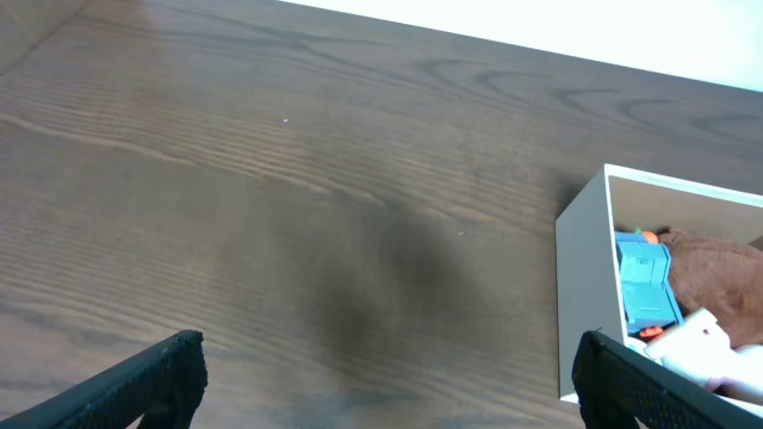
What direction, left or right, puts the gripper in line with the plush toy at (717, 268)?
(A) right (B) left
(A) right
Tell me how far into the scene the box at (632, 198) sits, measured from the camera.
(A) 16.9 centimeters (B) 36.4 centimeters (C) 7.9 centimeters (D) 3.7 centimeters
(B) 36.4 centimeters
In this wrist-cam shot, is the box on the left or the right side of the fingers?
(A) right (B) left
(A) right
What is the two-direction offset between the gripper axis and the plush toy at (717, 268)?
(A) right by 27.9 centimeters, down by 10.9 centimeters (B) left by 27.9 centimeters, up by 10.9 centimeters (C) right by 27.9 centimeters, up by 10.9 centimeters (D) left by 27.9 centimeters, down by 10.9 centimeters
(A) right by 27.9 centimeters, down by 10.9 centimeters
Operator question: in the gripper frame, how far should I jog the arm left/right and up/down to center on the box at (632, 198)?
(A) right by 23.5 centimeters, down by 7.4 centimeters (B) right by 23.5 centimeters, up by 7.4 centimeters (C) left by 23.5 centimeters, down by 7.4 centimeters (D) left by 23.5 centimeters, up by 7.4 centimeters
(A) right by 23.5 centimeters, down by 7.4 centimeters
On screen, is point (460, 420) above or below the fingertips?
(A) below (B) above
(A) below
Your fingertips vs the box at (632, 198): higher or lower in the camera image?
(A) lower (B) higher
(A) lower
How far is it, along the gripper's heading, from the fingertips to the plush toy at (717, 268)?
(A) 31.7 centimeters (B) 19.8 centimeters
(B) 19.8 centimeters
